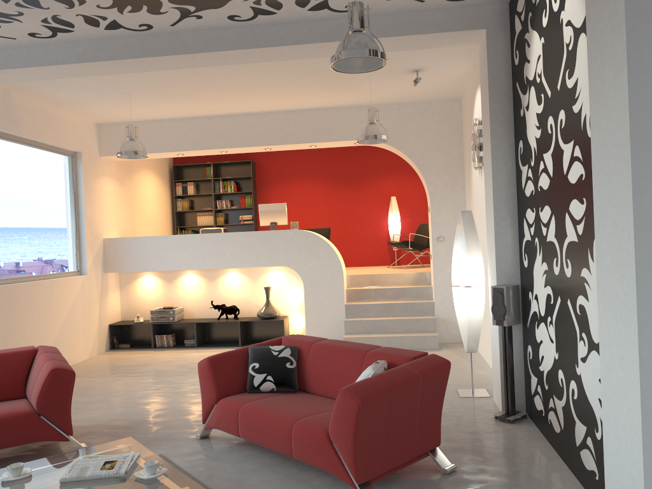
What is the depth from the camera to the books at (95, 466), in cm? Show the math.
Opposite edges: (59, 483), (139, 453)
Real size across the view: about 48.8 cm
Size in the image = sqrt((139 - 59)^2 + (483 - 453)^2) = 85 px
Focal length: about 560 px
Depth = focal length * real size / size in the image = 560 * 48.8 / 85 = 321.5 cm
